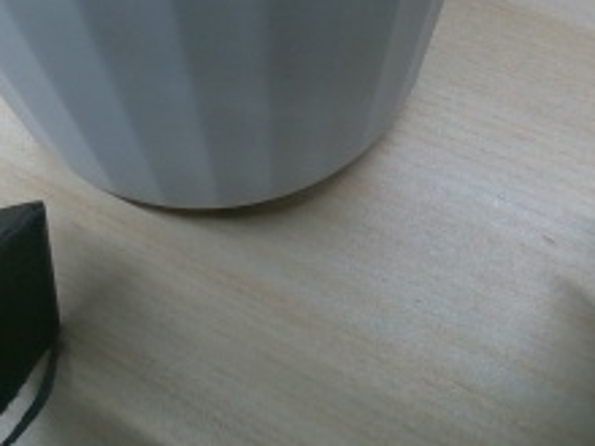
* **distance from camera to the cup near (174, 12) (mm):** 57
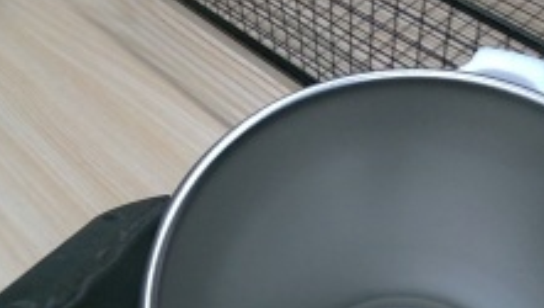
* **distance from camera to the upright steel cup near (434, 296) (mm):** 101
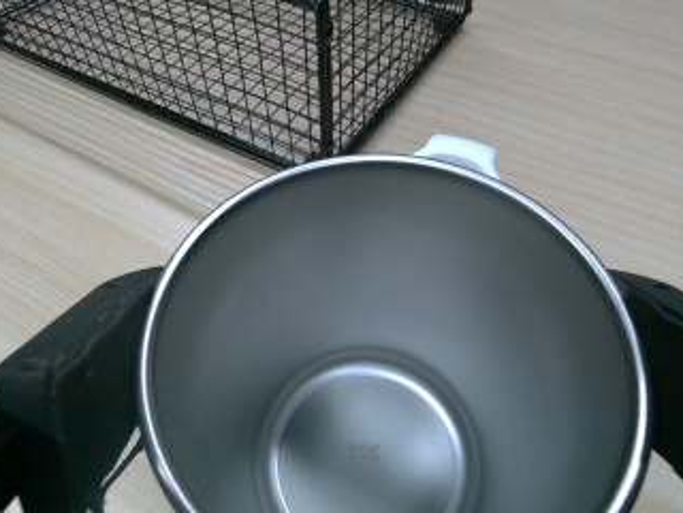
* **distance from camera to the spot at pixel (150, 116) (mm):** 290
